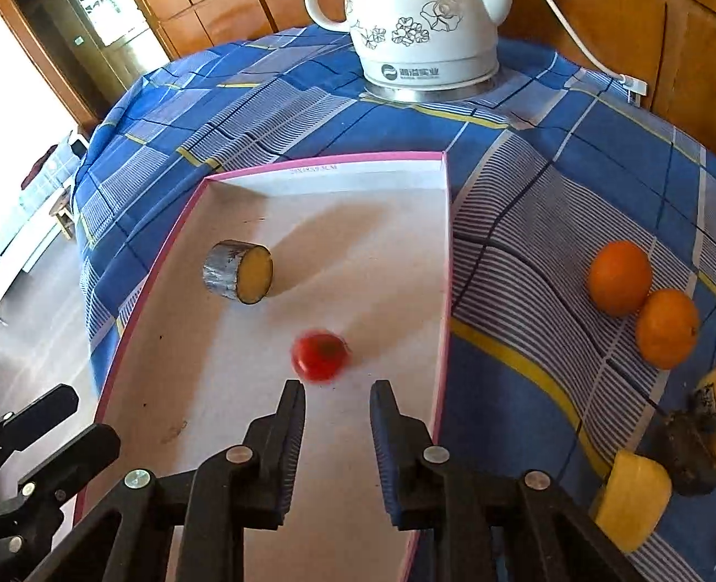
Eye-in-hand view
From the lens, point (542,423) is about 0.114 meters away.
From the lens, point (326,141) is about 0.280 meters away.
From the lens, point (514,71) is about 0.296 meters away.
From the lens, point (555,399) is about 0.118 meters away.
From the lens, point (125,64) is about 2.514 meters away.
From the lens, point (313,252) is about 0.211 meters away.
